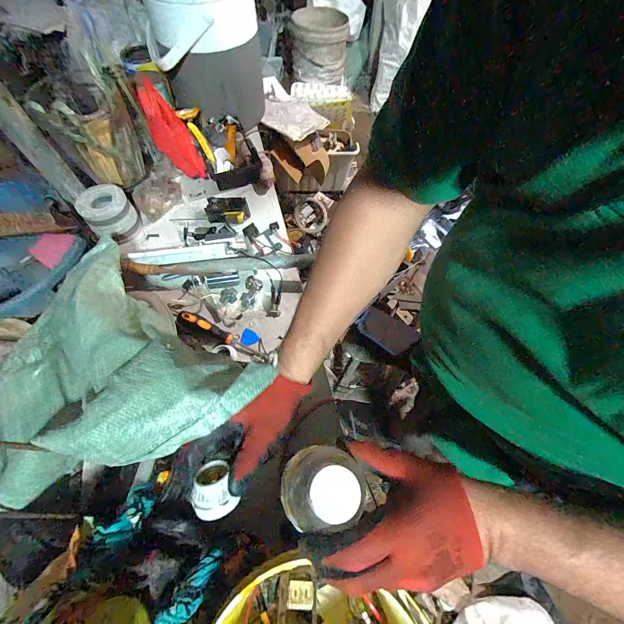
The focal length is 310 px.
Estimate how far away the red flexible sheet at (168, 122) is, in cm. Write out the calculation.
Opposite edges: (137, 73), (199, 178)
Actual size across the view ≈ 28.1 cm
Apparent size = √((199 - 137)² + (178 - 73)²) = 122 px
Distance from the camera = focal length × actual size / apparent size = 310 × 28.1 / 122 = 71.4 cm
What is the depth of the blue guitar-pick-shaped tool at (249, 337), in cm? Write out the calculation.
Opposite edges: (240, 337), (261, 337)
Actual size across the view ≈ 3.9 cm
Apparent size = 261 - 240 = 21 px
Distance from the camera = focal length × actual size / apparent size = 310 × 3.9 / 21 = 57.6 cm
